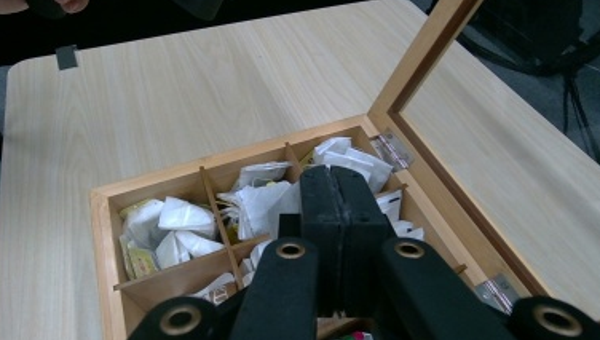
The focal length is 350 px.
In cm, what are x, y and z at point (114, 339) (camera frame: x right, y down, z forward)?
(-10.3, 9.4, 18.8)

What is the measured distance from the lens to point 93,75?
0.423 meters

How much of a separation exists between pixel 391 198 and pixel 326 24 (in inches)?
14.35

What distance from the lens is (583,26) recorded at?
1.490m

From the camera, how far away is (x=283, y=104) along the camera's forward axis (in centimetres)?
41.6

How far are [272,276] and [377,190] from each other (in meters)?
0.226

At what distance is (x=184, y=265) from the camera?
21.6 cm

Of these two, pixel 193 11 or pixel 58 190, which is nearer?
pixel 193 11

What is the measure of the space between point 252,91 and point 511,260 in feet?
1.054

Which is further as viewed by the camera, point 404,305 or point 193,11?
point 193,11

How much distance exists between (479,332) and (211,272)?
21.2cm

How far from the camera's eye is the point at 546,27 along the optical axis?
147.7 cm

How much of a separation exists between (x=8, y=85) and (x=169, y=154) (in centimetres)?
22.9

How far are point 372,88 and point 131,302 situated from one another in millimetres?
358

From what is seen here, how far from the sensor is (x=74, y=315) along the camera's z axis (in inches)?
10.28

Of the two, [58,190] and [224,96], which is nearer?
[58,190]

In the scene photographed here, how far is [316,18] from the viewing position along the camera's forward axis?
537 millimetres

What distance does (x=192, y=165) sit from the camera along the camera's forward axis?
0.858 ft

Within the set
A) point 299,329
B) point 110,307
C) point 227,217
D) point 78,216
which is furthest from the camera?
point 78,216

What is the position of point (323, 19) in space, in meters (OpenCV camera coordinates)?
(0.036, -0.231, 0.534)

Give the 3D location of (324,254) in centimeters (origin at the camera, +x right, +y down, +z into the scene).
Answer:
(0.6, 2.0, 8.0)

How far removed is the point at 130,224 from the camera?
0.819 ft

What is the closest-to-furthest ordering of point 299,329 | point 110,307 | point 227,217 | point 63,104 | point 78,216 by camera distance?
point 299,329 → point 110,307 → point 227,217 → point 78,216 → point 63,104
